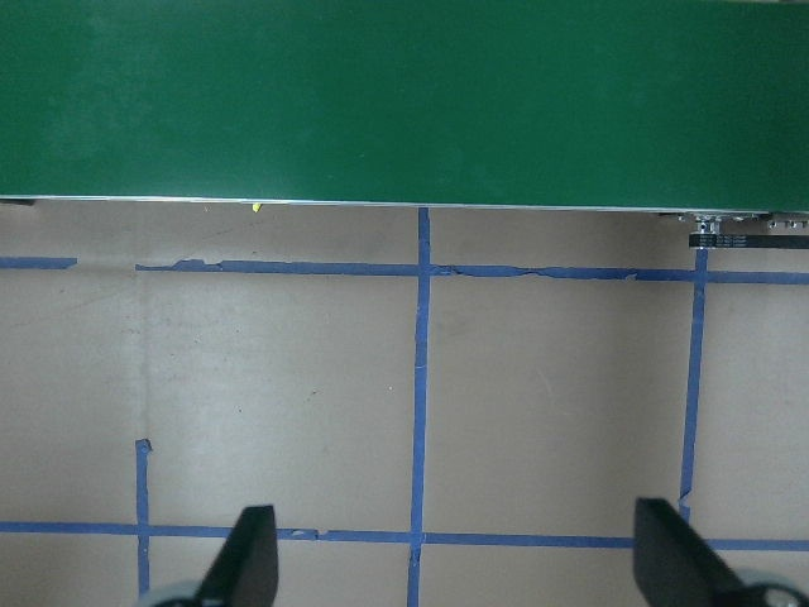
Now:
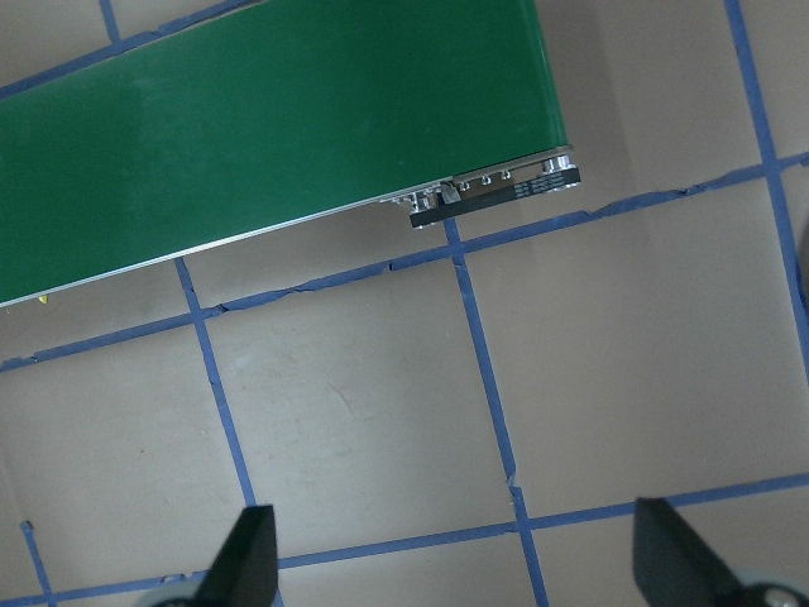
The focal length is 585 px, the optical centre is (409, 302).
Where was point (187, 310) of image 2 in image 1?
[415, 262]
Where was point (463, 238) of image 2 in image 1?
[709, 268]
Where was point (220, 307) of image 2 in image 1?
[452, 268]
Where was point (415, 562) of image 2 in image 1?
[568, 561]
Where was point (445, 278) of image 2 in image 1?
[682, 300]
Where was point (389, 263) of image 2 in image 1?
[635, 272]
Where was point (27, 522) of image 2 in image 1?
[146, 441]
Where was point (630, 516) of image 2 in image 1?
[777, 554]
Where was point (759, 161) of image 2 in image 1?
out of view
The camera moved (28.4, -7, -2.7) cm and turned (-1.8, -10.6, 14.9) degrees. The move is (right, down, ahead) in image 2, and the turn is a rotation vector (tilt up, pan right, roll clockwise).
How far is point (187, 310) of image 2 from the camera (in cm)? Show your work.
Match in image 1: (415, 262)
Lens distortion: small
Without the rotation = (415, 262) rotated by (1.8, 10.6, -14.9) degrees = (510, 228)
Parallax in x = 510 - 187 = 323 px
Pixels from centre = 510 - 409 = 101 px
Depth = (focal length × move right - pixels from centre × move ahead) / parallax = (585 × 28.4 - 101 × (-2.7)) / 323 = (16614 - (-272.7)) / 323 = 16886.7 / 323 = 52.3 cm
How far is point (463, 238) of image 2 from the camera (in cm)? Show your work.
Match in image 1: (709, 268)
Lens distortion: small
Without the rotation = (709, 268) rotated by (1.8, 10.6, -14.9) degrees = (838, 143)
Parallax in x = 838 - 463 = 375 px
Pixels from centre = 838 - 409 = 429 px
Depth = (focal length × move right - pixels from centre × move ahead) / parallax = (585 × 28.4 - 429 × (-2.7)) / 375 = (16614 - (-1158.3)) / 375 = 17772.3 / 375 = 47.4 cm
